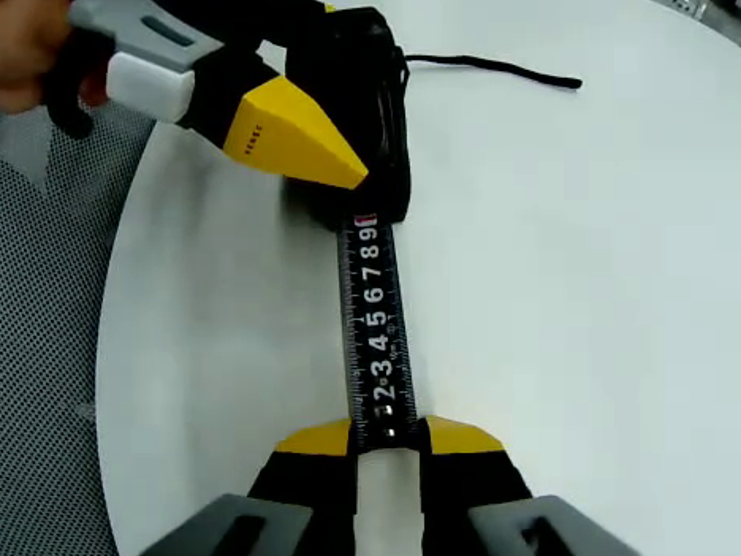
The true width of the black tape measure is 0.02 m.
